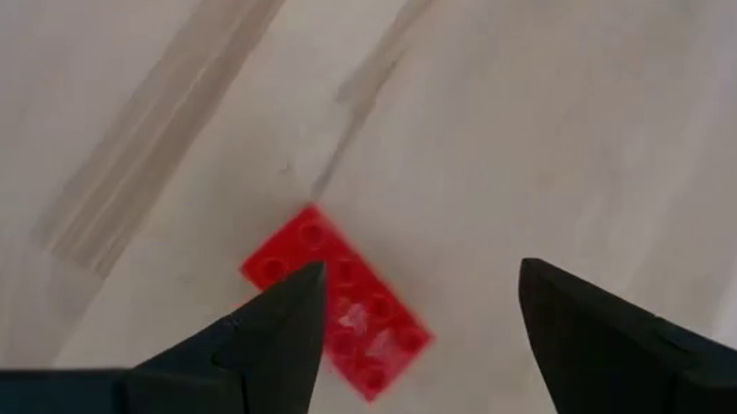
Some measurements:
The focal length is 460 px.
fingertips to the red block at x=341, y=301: 2 inches.
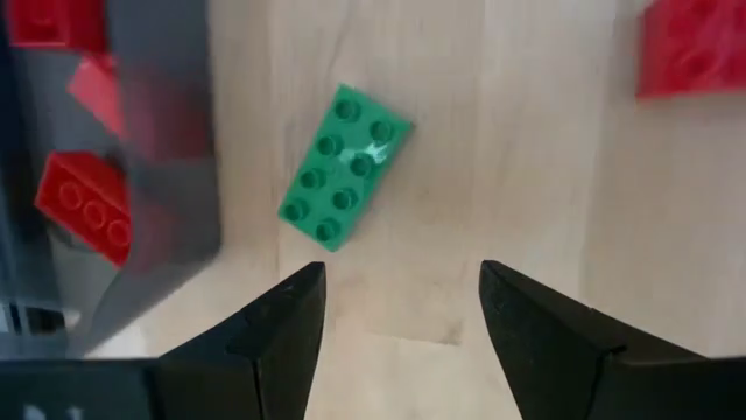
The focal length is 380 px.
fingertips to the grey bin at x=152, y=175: 4 inches.
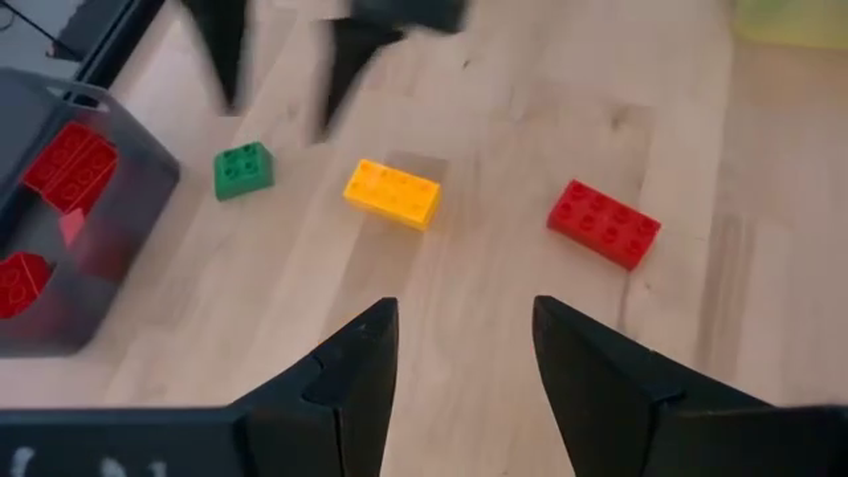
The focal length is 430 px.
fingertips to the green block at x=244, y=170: 11 inches.
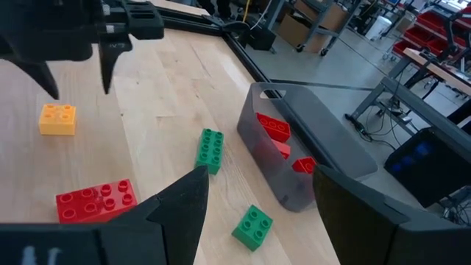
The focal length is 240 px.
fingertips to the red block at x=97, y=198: 7 inches.
